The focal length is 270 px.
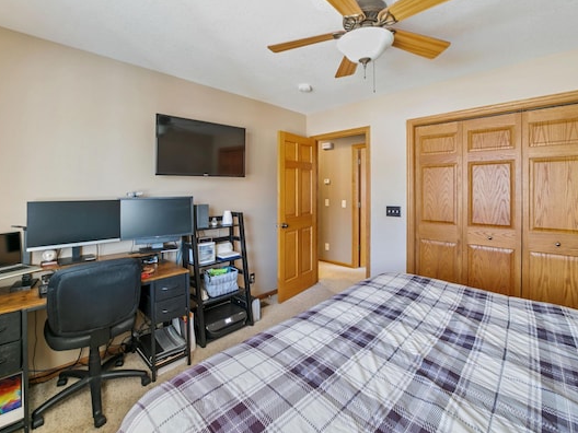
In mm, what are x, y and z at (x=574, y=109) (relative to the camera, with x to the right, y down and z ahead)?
(2286, -856, 2179)

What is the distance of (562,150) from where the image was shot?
2232 mm

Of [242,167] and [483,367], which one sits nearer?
[483,367]

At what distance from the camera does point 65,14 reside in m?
1.74

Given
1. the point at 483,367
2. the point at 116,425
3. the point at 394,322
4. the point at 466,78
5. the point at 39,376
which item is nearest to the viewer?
the point at 483,367

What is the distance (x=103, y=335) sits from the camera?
173cm

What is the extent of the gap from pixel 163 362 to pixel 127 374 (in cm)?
28

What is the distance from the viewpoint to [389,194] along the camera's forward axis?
312cm

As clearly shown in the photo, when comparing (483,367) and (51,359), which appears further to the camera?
(51,359)

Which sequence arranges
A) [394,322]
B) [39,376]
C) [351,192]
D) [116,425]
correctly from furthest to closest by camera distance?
[351,192] → [39,376] → [116,425] → [394,322]

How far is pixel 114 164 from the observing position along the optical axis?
2308 mm

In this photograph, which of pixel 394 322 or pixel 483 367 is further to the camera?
pixel 394 322

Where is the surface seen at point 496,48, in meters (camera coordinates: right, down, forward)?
(1.64, -1.33, 2.14)

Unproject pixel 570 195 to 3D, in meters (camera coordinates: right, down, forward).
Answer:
(2.30, -0.17, 2.22)

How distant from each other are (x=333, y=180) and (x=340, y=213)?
0.62 m

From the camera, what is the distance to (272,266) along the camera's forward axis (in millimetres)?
3566

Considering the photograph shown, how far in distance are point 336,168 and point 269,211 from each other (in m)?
1.95

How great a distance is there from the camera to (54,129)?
6.69 ft

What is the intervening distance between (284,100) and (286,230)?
1584 mm

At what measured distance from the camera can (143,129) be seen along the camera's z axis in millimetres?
2455

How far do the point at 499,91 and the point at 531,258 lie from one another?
4.97 feet

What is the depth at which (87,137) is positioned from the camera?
2.17 metres

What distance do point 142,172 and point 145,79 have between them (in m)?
0.83
